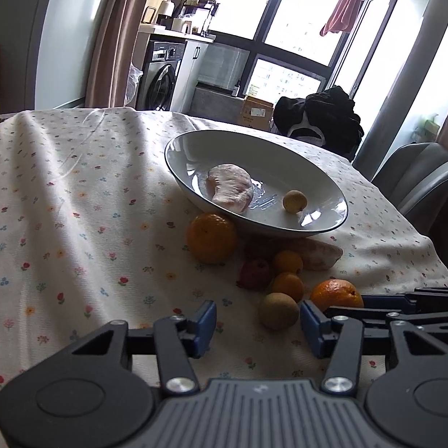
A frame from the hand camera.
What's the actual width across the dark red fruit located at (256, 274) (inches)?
1 inch
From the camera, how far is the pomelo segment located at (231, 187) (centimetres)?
27 centimetres
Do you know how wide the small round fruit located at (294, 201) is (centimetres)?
3 centimetres
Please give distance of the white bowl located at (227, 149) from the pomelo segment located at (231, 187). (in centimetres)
10 centimetres
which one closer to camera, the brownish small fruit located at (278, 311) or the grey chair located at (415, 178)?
The brownish small fruit
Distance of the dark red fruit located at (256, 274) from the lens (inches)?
8 inches
